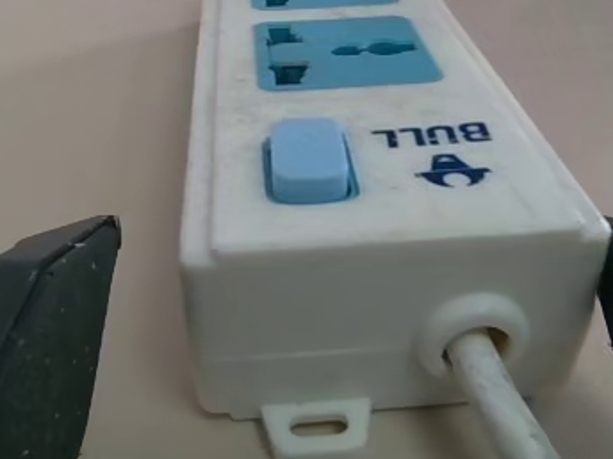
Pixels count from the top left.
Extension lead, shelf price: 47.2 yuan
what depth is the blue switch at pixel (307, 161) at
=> 9.4 centimetres, roughly.
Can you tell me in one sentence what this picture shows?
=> A white power strip with blue sockets, a blue switch and a white cord lies on a plain pale surface, with dark gripper fingers at the edges of the view.
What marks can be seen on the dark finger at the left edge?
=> Small pale specks
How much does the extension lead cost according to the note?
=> The extension lead costs 47.2 yuan.
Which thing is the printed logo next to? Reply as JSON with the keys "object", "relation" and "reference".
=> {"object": "printed logo", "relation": "next to", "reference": "blue switch"}
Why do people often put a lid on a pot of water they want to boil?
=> A lid keeps the heat in, so the water boils sooner.
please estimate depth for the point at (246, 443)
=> Approximately 10.5 centimetres.
